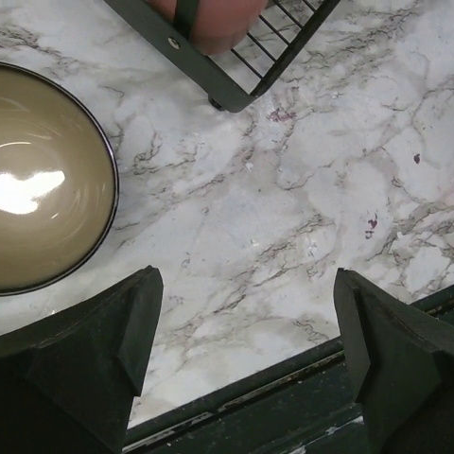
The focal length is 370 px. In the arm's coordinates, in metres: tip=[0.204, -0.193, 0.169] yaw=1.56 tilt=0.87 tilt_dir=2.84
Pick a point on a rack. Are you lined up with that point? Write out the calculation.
Rack: pixel (289, 24)
Going straight down, the gripper lands at: (191, 244)
Gap right in the image ~ 0.081 m
Gap up in the image ~ 0.183 m
Image right, in the arm's axes = (cos(yaw), sin(yaw)) = (cos(1.56), sin(1.56)) = (0.011, 1.000)
Image up, in the arm's axes = (-sin(yaw), cos(yaw)) = (-1.000, 0.011)
Move = gap right * image right + gap up * image up = 0.081 * (0.011, 1.000) + 0.183 * (-1.000, 0.011) = (-0.182, 0.083) m
Goal = tip + move = (0.204, -0.193) + (-0.182, 0.083) = (0.022, -0.110) m
Length of the move = sqrt((-0.182)**2 + 0.083**2) = 0.200 m
Lined up (within 0.02 m)? 0.200 >= 0.02, so no
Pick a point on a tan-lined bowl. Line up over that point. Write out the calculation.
Tan-lined bowl: pixel (39, 174)
Going straight down, the gripper lands at: (191, 244)
Gap right in the image ~ -0.104 m
Gap up in the image ~ 0.052 m
Image right, in the arm's axes = (cos(yaw), sin(yaw)) = (cos(1.56), sin(1.56)) = (0.011, 1.000)
Image up, in the arm's axes = (-sin(yaw), cos(yaw)) = (-1.000, 0.011)
Move = gap right * image right + gap up * image up = -0.104 * (0.011, 1.000) + 0.052 * (-1.000, 0.011) = (-0.053, -0.103) m
Goal = tip + move = (0.204, -0.193) + (-0.053, -0.103) = (0.151, -0.296) m
Length of the move = sqrt((-0.053)**2 + (-0.103)**2) = 0.116 m
Lined up before the move (within 0.02 m)? 0.116 >= 0.02, so no
